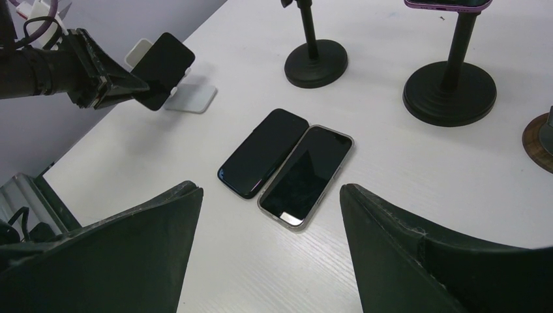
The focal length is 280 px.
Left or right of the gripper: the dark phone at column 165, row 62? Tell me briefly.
Hmm, left.
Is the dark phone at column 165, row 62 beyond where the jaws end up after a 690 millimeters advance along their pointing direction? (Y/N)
N
